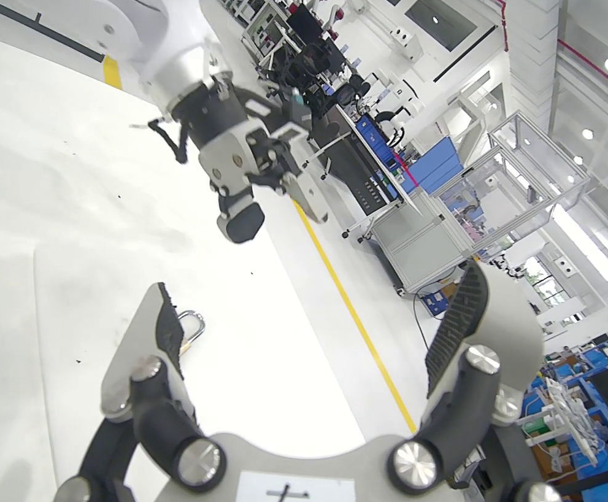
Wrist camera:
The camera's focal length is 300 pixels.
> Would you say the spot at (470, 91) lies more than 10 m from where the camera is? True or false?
false
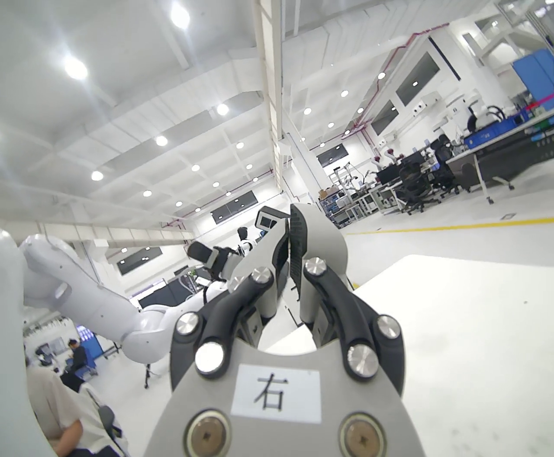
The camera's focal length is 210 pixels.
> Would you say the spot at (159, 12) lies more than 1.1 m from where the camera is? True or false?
true
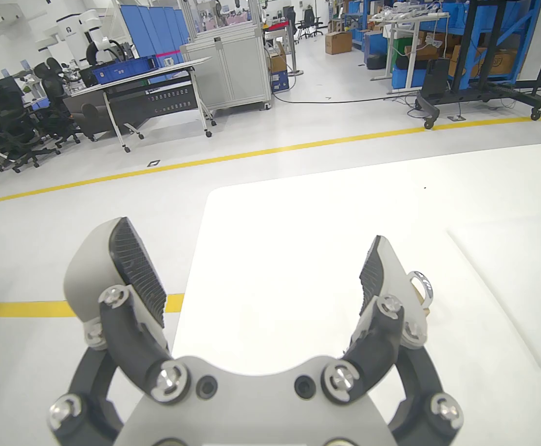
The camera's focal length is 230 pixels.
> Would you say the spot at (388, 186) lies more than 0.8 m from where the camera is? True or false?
false
